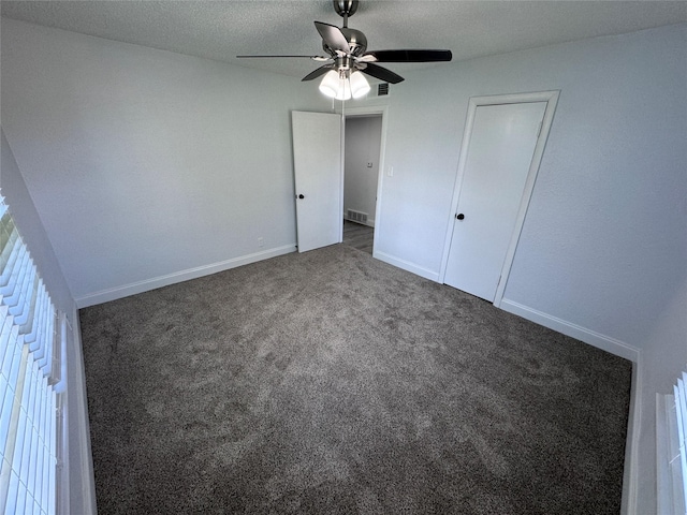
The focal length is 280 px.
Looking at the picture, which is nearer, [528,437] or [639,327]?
[528,437]

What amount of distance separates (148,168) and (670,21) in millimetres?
4016

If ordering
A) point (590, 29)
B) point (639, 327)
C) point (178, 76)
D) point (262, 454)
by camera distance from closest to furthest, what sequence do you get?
point (262, 454) < point (590, 29) < point (639, 327) < point (178, 76)

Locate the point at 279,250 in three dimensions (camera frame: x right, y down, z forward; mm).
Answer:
(-913, -100, 4008)

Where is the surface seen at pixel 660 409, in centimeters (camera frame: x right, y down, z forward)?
(158, 76, 140)

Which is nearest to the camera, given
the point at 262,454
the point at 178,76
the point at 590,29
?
the point at 262,454

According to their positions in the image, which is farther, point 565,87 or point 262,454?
point 565,87

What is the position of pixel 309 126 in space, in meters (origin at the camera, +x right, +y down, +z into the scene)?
(-0.44, -1.69, 3.61)

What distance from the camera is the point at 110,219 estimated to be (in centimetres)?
264

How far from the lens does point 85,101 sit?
7.51 feet

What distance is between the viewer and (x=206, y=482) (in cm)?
139

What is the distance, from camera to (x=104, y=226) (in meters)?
2.63

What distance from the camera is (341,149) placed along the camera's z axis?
13.1ft

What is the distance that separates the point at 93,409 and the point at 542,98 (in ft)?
12.6

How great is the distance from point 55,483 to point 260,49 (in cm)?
294

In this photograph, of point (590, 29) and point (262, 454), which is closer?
point (262, 454)

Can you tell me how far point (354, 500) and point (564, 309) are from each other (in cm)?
233

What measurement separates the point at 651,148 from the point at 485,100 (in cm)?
123

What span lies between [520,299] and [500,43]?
219 cm

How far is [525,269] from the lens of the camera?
8.66 ft

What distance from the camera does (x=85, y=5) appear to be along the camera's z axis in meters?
1.71

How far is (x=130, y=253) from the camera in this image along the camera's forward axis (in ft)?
9.32

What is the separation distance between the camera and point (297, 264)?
3.76 meters
